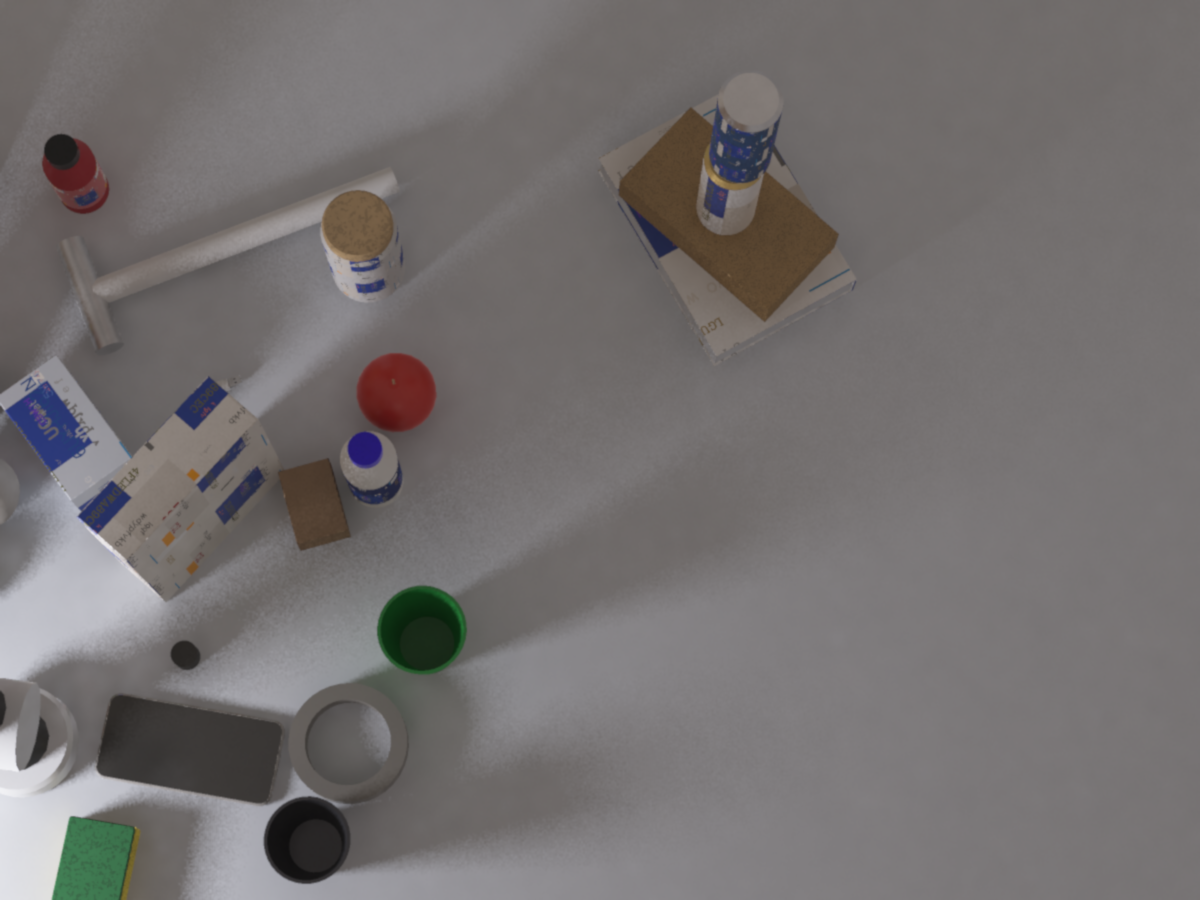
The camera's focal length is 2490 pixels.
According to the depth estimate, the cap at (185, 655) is 2.22 metres from the camera.
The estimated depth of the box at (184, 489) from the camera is 2.07 metres.
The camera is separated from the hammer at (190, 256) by 2.30 metres.
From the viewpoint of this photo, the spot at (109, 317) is 2.29 metres away.
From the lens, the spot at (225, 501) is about 2.18 metres away.
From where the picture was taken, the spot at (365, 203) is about 2.20 metres away.
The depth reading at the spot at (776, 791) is 2.22 metres.
